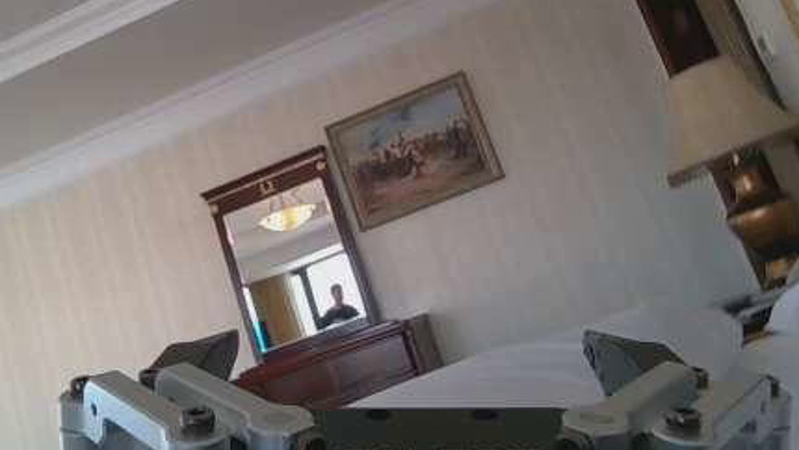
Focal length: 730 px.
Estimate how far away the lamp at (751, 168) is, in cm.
218.6
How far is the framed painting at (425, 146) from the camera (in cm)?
380.7
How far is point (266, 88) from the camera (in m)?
4.041
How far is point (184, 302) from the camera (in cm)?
399.9
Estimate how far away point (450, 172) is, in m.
3.747
